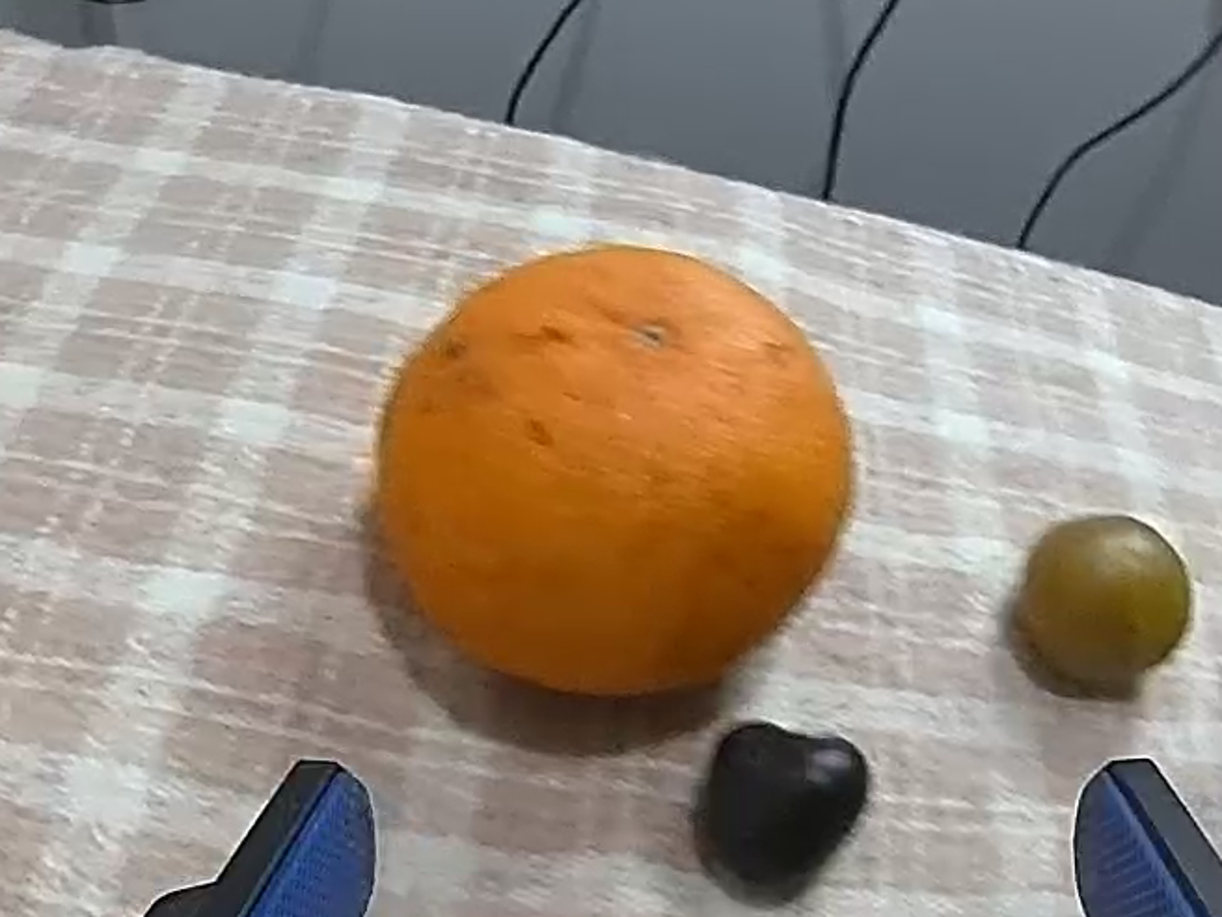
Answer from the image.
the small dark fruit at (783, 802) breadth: 2.3 centimeters
